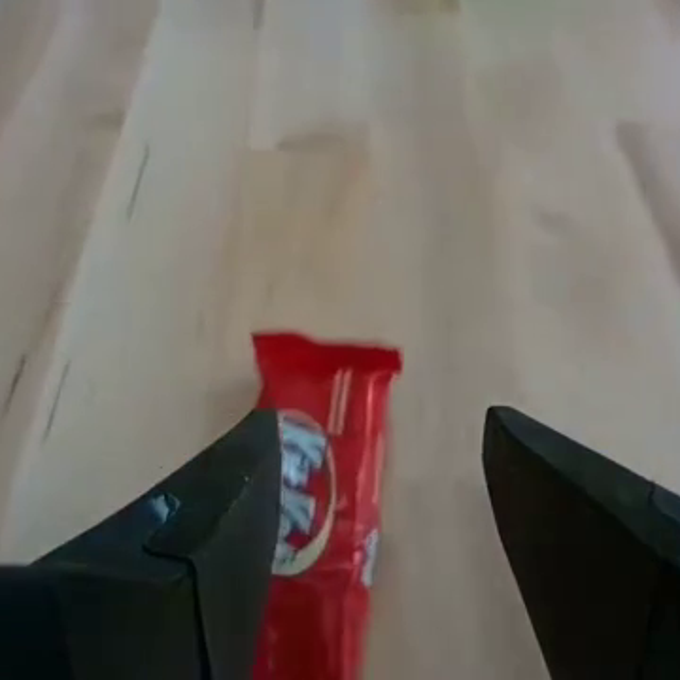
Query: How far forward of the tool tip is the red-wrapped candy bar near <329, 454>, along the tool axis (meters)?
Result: 0.023 meters in the pointing direction.
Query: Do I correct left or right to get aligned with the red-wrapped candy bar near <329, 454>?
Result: Left.
